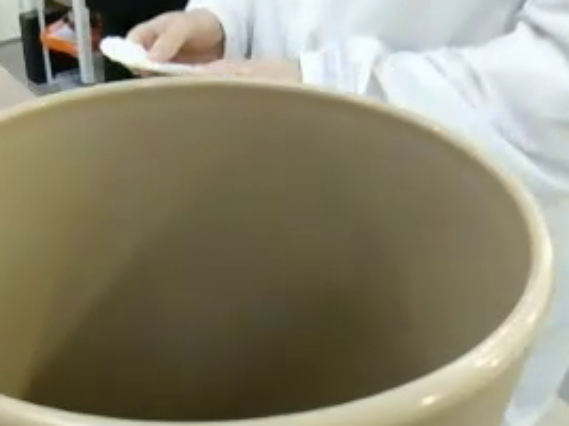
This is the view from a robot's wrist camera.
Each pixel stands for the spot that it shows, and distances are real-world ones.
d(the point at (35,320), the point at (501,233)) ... 7.0 cm
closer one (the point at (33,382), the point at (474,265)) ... The point at (474,265)
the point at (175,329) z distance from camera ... 12.7 cm
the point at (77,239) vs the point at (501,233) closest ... The point at (501,233)
